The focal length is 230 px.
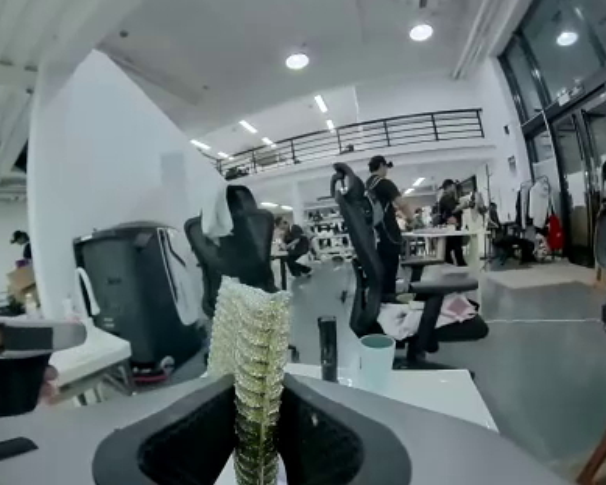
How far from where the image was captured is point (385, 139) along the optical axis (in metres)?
5.430

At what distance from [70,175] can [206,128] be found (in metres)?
5.139

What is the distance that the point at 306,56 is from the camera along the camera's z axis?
444.7 cm

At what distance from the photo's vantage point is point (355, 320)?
1067 mm

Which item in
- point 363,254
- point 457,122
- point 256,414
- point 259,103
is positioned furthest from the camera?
point 259,103

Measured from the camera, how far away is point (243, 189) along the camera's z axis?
4.097ft

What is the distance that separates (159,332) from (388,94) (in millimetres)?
6479

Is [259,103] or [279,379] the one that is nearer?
[279,379]

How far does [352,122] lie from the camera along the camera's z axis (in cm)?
574.0

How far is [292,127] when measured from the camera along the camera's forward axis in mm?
6084

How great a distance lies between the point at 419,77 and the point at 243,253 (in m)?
6.238

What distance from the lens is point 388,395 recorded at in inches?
18.82

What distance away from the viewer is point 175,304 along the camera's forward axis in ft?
4.773

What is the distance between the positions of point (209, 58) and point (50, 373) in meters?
5.767

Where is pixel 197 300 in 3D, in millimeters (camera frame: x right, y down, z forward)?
(-842, 463, 1721)

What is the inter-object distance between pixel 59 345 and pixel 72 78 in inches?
92.68

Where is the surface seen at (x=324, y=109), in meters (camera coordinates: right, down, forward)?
(0.639, -3.371, 5.729)

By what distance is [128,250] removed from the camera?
1166 mm

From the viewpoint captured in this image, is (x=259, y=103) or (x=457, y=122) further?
(x=259, y=103)

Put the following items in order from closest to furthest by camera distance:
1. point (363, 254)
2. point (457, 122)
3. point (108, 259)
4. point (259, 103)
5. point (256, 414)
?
point (256, 414) < point (363, 254) < point (108, 259) < point (457, 122) < point (259, 103)

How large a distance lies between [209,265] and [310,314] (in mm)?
1477

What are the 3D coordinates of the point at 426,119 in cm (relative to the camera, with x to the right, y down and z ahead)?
(293.3, -285.9, 509.2)

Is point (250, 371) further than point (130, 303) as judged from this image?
No
